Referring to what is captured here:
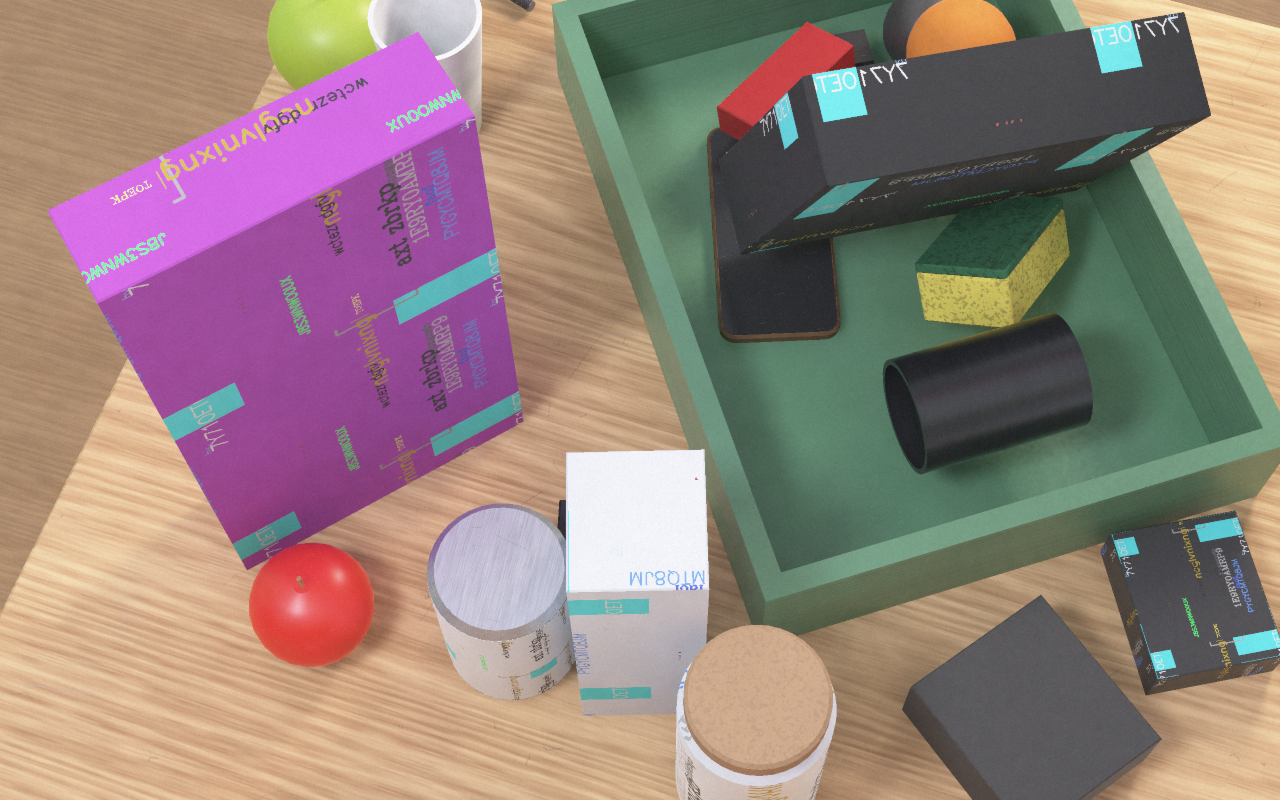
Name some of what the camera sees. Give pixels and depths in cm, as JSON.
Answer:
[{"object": "sponge", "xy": [993, 262], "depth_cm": 107.4}, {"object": "can", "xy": [503, 600], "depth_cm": 96.2}]

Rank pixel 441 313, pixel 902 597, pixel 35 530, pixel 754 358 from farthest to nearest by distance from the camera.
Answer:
1. pixel 35 530
2. pixel 754 358
3. pixel 902 597
4. pixel 441 313

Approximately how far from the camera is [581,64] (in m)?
1.144

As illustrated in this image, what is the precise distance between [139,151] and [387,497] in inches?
50.17

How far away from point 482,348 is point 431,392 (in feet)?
0.124

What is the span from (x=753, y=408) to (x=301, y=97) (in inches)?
14.94

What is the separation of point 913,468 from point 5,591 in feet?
4.152

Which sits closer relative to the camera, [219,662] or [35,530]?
[219,662]

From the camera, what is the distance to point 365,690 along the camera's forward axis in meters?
1.057

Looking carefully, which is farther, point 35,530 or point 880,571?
point 35,530

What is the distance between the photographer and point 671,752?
3.412 ft

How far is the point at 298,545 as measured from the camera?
3.416 ft

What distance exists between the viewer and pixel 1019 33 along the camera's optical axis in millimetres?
1224

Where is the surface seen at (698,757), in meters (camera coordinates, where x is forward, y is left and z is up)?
(0.902, -0.027, -0.168)

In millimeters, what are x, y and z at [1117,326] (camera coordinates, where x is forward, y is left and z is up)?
(1145, -284, 44)

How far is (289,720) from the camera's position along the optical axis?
3.446 feet

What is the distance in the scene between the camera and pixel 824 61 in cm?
117.2

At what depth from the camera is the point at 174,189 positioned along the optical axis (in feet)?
2.705
